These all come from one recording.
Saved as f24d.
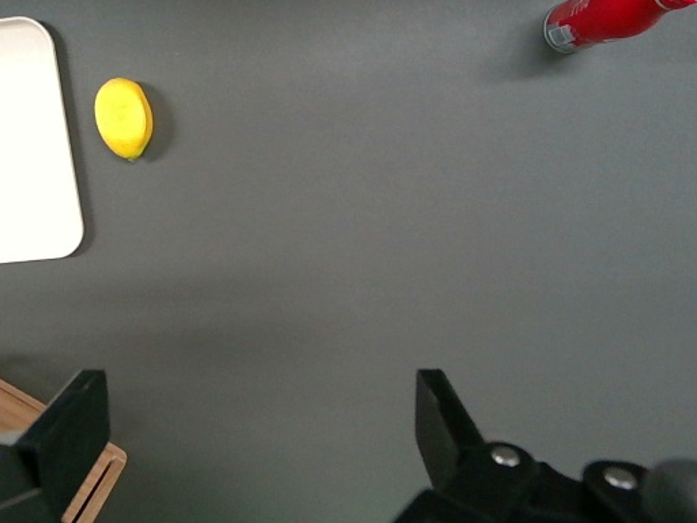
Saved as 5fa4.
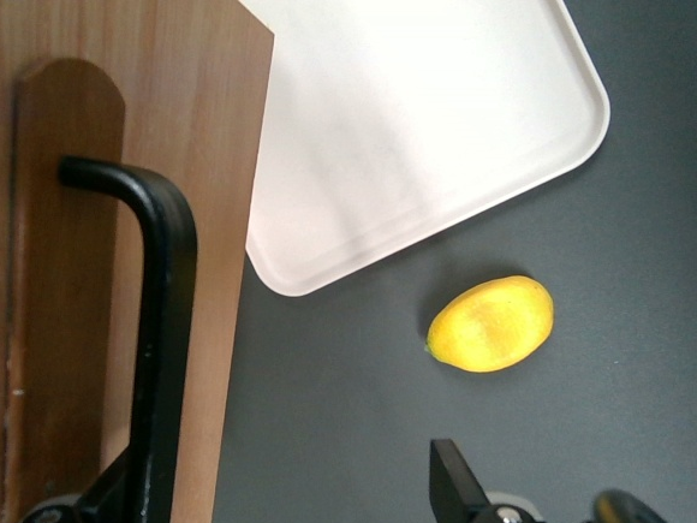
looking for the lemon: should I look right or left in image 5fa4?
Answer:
right
